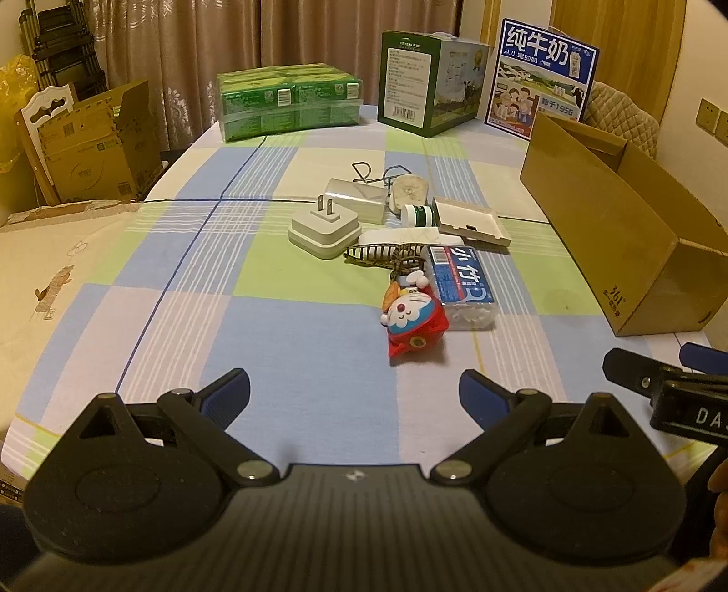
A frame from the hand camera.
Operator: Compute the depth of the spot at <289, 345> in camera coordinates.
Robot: The camera is 26.7 cm from the spot at <289, 345>.
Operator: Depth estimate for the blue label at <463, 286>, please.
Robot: The blue label at <463, 286> sits about 28.1 cm away.
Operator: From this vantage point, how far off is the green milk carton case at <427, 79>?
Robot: 52.6 cm.
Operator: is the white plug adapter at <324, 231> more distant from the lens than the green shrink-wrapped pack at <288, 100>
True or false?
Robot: false
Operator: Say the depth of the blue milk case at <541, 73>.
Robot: Close to 55.2 cm.
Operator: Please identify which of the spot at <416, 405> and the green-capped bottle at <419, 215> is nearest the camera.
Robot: The spot at <416, 405>, I think.
